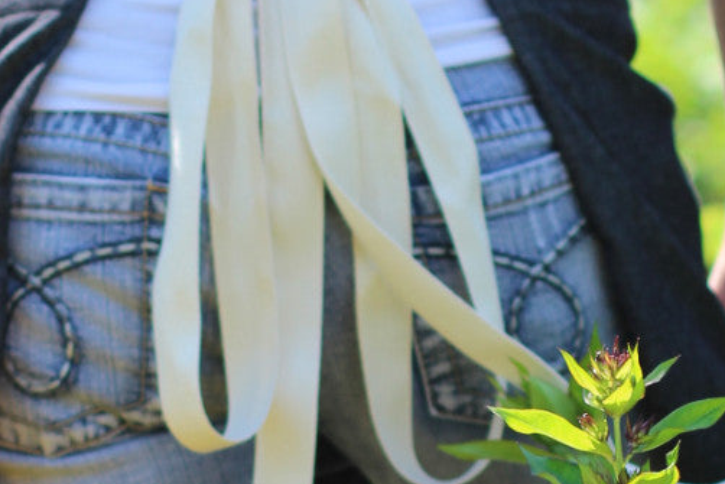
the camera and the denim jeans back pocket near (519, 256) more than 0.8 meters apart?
Yes.
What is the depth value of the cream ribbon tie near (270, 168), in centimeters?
Around 170.5 centimeters.
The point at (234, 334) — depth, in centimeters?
170.2 centimeters.
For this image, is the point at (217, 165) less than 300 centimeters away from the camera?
Yes.
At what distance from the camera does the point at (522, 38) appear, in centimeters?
Roughly 171.1 centimeters from the viewpoint.
